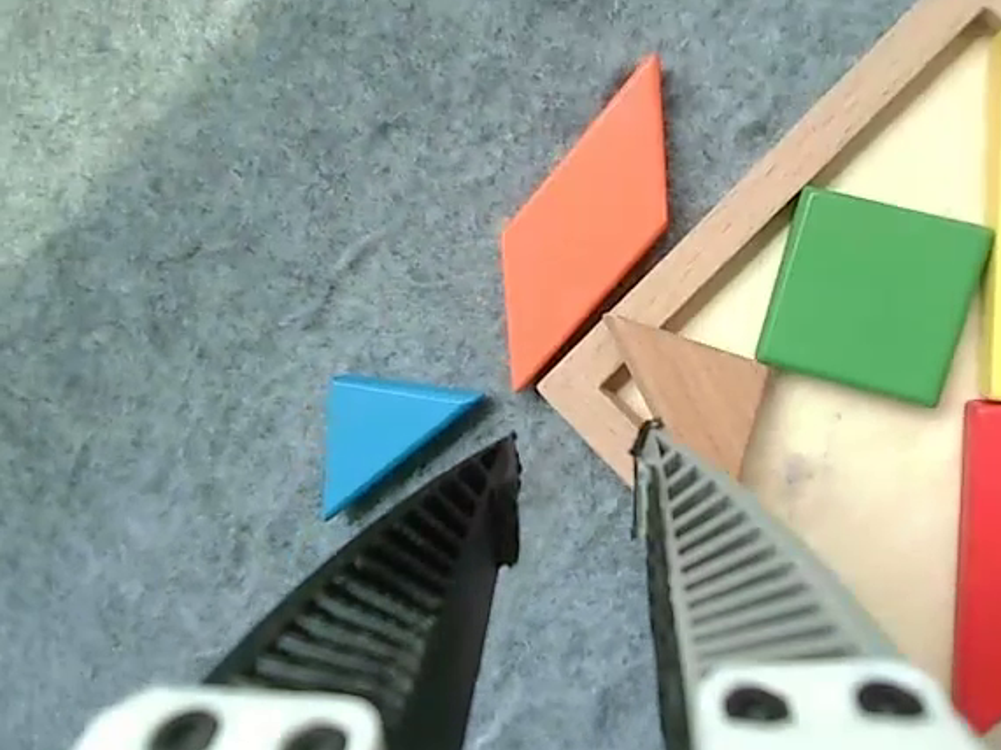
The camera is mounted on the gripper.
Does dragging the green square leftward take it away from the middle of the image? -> No.
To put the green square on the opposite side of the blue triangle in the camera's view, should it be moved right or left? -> Left.
